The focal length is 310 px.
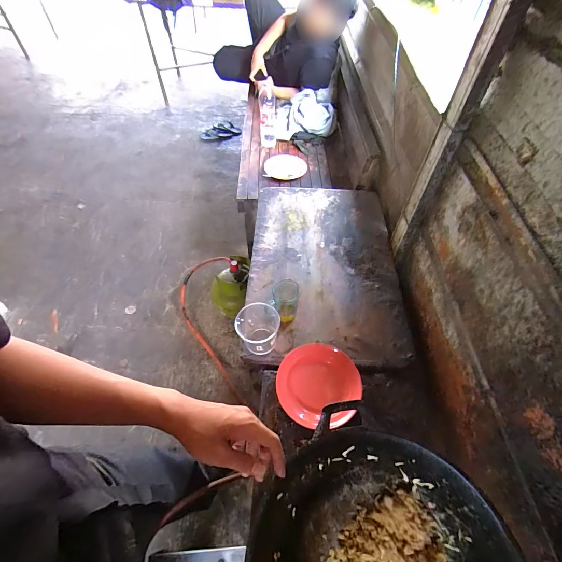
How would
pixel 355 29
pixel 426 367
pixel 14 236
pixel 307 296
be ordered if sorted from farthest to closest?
pixel 14 236 → pixel 355 29 → pixel 307 296 → pixel 426 367

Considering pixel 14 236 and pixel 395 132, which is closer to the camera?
pixel 395 132

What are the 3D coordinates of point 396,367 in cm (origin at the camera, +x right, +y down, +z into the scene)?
(31.3, 23.6, 84.7)

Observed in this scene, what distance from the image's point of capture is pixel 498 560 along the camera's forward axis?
46.7cm

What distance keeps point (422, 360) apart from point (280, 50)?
2.181m

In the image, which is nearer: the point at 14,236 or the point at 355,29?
the point at 355,29

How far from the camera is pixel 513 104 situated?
592 millimetres

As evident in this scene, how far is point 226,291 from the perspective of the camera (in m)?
1.439

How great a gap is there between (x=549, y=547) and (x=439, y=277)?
1.854ft

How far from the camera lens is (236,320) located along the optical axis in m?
0.814

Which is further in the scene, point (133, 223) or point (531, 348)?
point (133, 223)

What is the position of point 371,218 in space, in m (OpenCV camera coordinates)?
(0.345, -0.238, 1.187)

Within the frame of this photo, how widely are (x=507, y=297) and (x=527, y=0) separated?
0.525 metres

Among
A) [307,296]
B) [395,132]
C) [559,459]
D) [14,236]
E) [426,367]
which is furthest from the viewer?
[14,236]

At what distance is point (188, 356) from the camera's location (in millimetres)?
1473

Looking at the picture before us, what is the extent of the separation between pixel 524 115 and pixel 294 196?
0.790m

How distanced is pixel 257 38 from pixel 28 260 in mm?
2164

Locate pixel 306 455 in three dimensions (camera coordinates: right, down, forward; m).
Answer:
(0.045, 0.307, 0.547)

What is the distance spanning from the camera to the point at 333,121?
172.3 cm

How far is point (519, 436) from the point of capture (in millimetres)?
569

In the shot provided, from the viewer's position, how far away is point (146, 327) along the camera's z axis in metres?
1.574

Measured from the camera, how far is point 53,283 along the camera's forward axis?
67.40 inches

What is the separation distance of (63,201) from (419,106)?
221.0 cm
